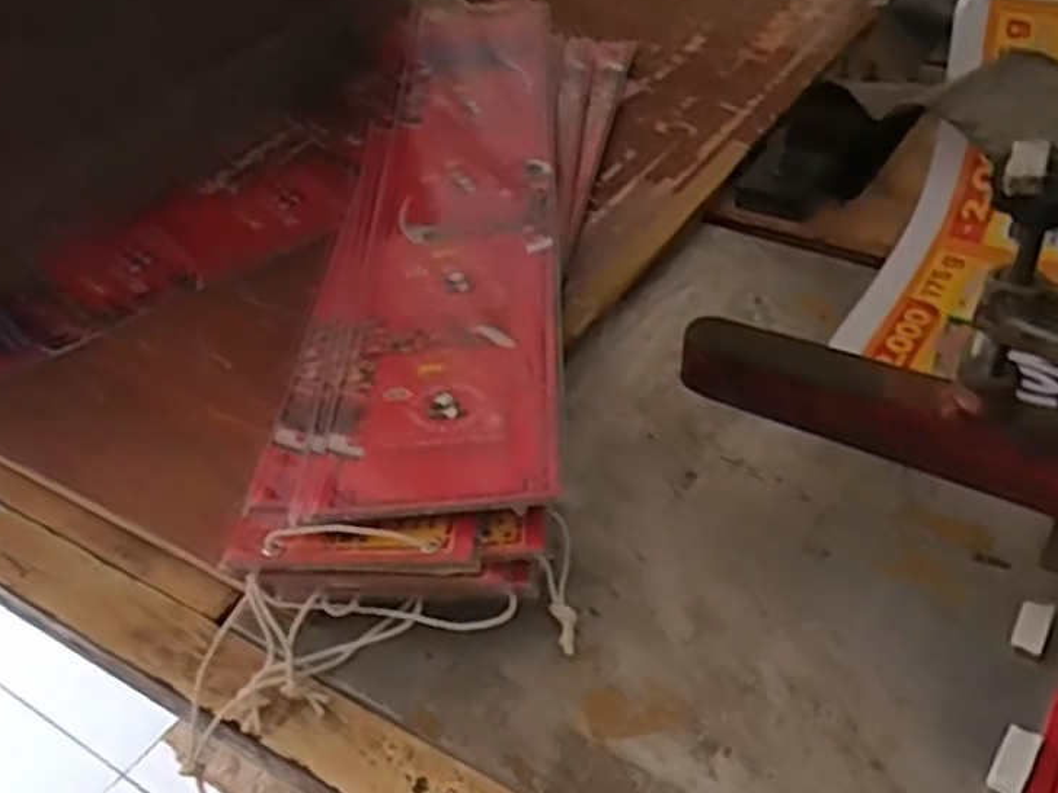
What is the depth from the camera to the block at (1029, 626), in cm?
42.3
